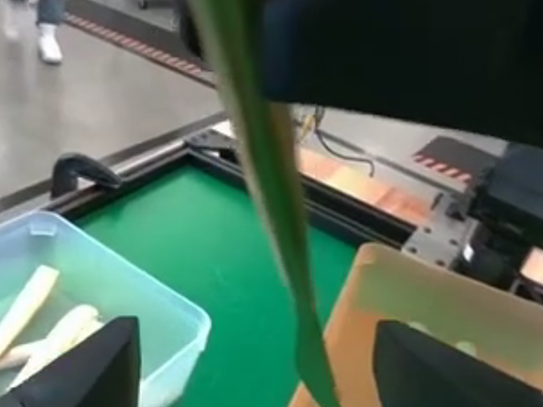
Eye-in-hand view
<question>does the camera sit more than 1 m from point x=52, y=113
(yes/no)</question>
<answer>yes</answer>
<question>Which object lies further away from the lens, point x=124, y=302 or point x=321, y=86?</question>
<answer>That would be point x=124, y=302.</answer>
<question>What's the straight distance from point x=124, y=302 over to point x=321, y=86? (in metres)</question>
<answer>Roughly 0.403 m.</answer>
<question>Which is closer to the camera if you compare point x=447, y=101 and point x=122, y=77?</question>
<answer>Point x=447, y=101 is nearer.</answer>
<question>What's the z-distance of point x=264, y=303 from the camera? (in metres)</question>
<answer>Estimated at 0.533 m.</answer>
